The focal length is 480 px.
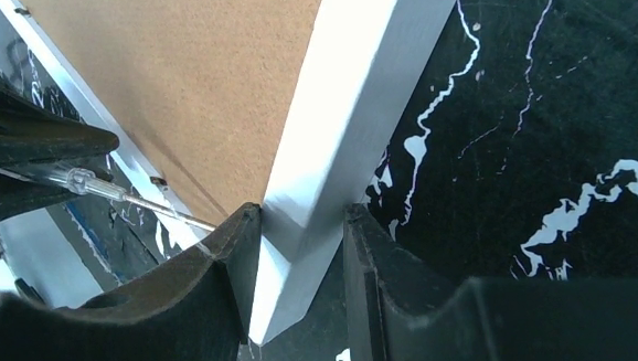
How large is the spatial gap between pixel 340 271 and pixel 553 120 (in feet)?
0.31

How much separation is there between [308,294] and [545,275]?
0.09m

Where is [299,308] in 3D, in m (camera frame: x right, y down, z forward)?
(-0.007, 0.047, 0.181)

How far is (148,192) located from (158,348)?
0.546 feet

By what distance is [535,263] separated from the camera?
0.383ft

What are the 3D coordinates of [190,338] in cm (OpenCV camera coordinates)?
(-2.0, 2.5, 7.7)

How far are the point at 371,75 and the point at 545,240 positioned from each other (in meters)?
0.06

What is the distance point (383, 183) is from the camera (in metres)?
0.14

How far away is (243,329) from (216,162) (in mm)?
72

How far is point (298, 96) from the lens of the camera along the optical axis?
12.4cm

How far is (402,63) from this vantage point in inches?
4.45

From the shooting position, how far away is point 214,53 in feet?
0.51

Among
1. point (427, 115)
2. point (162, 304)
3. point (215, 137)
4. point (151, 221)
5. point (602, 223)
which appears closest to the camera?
point (162, 304)

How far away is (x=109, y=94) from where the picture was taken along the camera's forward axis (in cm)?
23.1

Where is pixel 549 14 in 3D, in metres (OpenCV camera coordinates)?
(0.047, -0.034, 0.095)

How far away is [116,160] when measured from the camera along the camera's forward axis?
0.786ft

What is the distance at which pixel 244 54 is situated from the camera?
0.476 ft

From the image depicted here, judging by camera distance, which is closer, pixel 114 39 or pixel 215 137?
pixel 215 137

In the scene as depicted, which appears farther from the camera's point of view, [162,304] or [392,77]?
[392,77]

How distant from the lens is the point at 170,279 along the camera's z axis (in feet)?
0.28

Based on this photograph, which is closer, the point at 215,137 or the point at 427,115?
the point at 427,115

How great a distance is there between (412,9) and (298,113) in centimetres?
4.0

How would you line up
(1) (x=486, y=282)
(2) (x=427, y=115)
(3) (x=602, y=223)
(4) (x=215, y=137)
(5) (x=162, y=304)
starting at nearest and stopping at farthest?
(1) (x=486, y=282)
(5) (x=162, y=304)
(3) (x=602, y=223)
(2) (x=427, y=115)
(4) (x=215, y=137)
